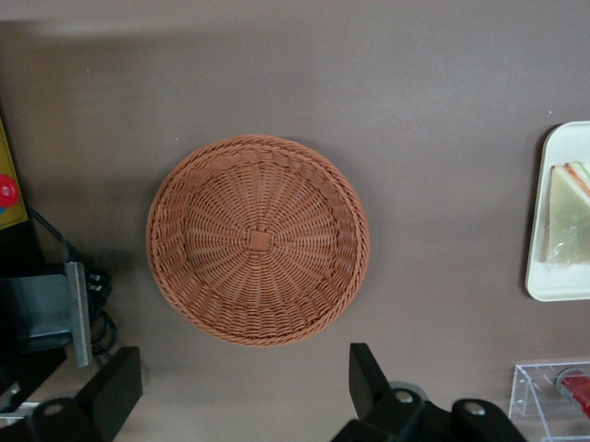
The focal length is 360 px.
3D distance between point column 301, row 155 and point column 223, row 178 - 0.120 m
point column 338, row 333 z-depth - 0.567 m
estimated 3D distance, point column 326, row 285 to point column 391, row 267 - 0.103 m
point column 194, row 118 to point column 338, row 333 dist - 0.386 m
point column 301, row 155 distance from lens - 0.433 m
